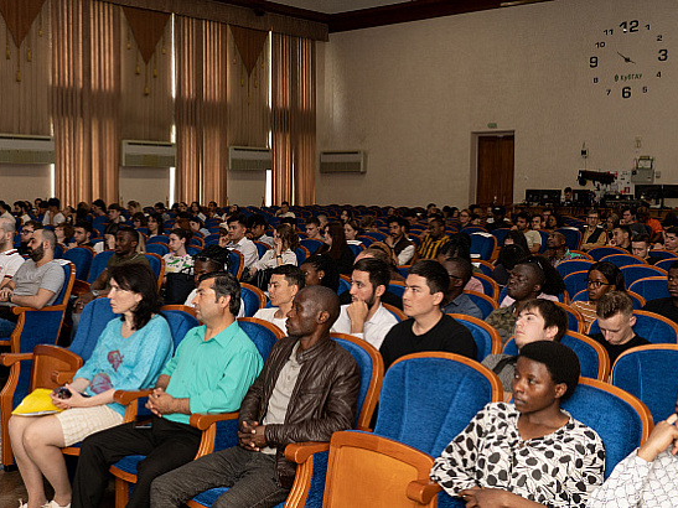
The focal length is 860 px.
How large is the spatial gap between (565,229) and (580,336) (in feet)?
27.9

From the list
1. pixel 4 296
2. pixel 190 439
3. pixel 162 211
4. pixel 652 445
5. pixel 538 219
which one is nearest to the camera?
pixel 652 445

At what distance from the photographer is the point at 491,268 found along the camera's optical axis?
7.41 meters

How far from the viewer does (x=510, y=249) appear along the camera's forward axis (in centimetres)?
697

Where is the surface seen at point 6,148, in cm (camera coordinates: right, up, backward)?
(-658, 210, -1651)

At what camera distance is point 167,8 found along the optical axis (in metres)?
19.0

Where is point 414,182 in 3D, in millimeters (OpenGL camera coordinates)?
(1858, 1770, -21481)

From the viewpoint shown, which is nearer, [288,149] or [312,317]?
[312,317]

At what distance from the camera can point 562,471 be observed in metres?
2.61

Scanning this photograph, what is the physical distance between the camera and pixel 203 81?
20.2 metres

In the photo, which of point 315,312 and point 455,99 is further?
point 455,99

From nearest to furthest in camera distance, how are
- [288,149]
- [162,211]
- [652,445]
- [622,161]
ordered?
[652,445] < [162,211] < [622,161] < [288,149]

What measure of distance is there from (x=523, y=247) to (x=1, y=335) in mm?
4340

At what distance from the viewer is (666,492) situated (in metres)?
2.41

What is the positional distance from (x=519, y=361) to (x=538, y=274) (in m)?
2.16

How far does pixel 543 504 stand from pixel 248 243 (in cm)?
614

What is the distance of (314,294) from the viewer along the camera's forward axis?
3366 millimetres

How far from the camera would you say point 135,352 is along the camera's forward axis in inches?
154

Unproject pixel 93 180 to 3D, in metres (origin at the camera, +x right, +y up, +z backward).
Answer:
(-5.33, 1.60, -18.24)

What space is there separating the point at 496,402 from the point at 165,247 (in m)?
6.32

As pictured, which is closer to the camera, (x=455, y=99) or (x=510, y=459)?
(x=510, y=459)

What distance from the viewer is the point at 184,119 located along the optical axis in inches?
783

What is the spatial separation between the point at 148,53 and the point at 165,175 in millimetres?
2801
